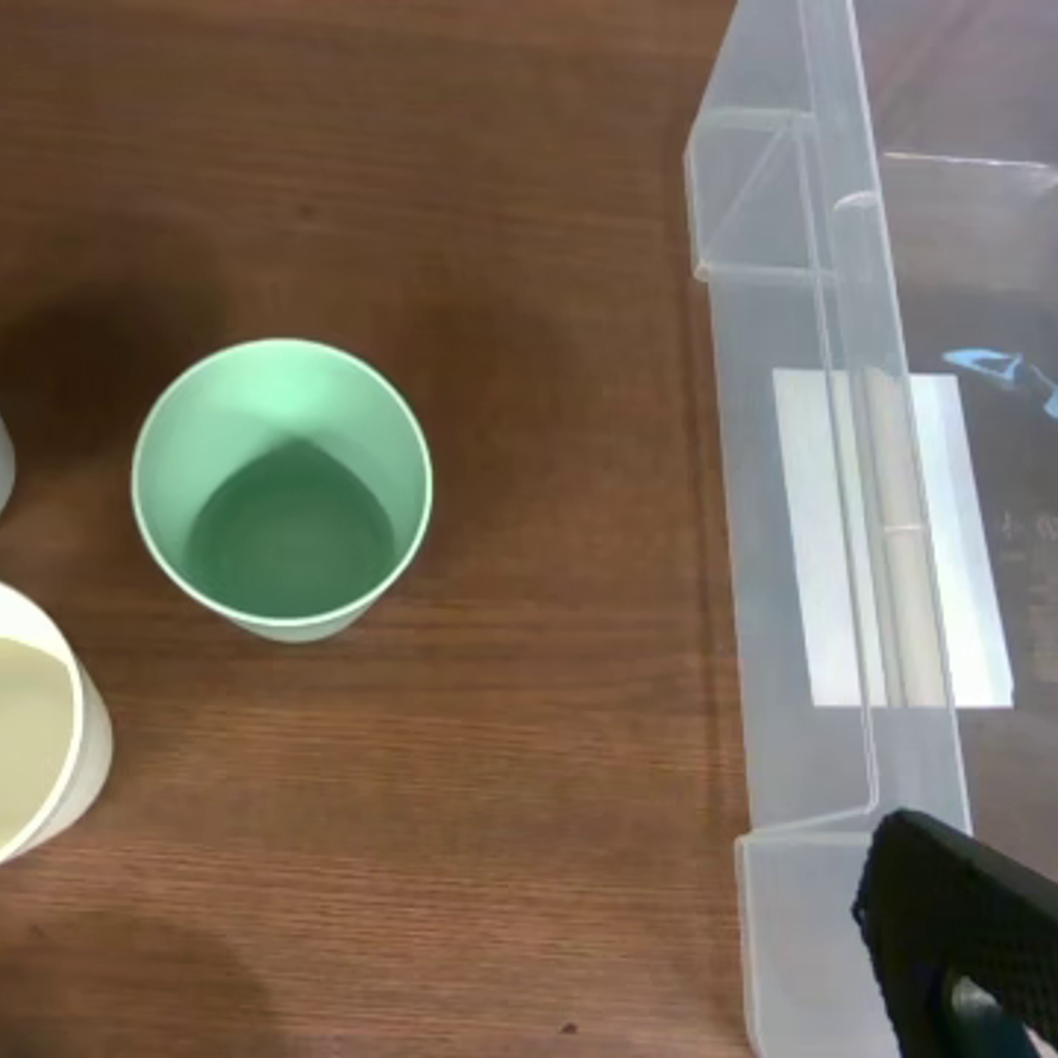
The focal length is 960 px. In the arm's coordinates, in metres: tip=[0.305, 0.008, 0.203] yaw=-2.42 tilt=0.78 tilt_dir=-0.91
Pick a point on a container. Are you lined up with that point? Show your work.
Container: at (1024, 189)
Going straight down, the gripper lands at: (370, 857)
Error right in the picture ≈ 0.263 m
Error up in the picture ≈ 0.263 m
Picture right, in the arm's axes = (cos(yaw), sin(yaw)) = (cos(-2.42), sin(-2.42)) = (-0.751, -0.661)
Picture up, in the arm's axes = (-sin(yaw), cos(yaw)) = (0.661, -0.751)
Move = error right × picture right + error up × picture up = 0.263 × (-0.751, -0.661) + 0.263 × (0.661, -0.751) = (-0.024, -0.371) m
Goal = tip + move = (0.305, 0.008) + (-0.024, -0.371) = (0.281, -0.363) m
Length of the move = √((-0.024)² + (-0.371)²) = 0.372 m
Lined up (within 0.02 m)? 0.372 ≥ 0.02, so no
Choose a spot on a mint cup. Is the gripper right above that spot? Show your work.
Mint cup: at (280, 454)
Going straight down, the gripper lands at: (370, 857)
Error right in the picture ≈ -0.032 m
Error up in the picture ≈ 0.125 m
Picture right, in the arm's axes = (cos(yaw), sin(yaw)) = (cos(-2.42), sin(-2.42)) = (-0.751, -0.661)
Picture up, in the arm's axes = (-sin(yaw), cos(yaw)) = (0.661, -0.751)
Move = error right × picture right + error up × picture up = -0.032 × (-0.751, -0.661) + 0.125 × (0.661, -0.751) = (0.107, -0.073) m
Goal = tip + move = (0.305, 0.008) + (0.107, -0.073) = (0.412, -0.065) m
Length of the move = √(0.107² + (-0.073)²) = 0.130 m
Lined up (within 0.02 m)? 0.130 ≥ 0.02, so no
